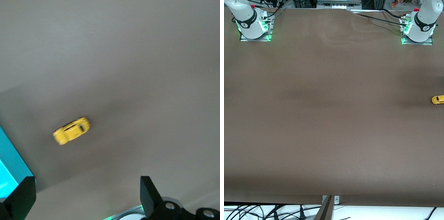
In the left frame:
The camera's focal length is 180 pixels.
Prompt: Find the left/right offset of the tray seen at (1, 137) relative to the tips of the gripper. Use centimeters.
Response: 26.4 cm left

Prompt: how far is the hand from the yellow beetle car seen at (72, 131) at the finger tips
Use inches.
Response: 13.4 in

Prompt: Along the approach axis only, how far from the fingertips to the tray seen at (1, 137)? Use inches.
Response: 12.9 in

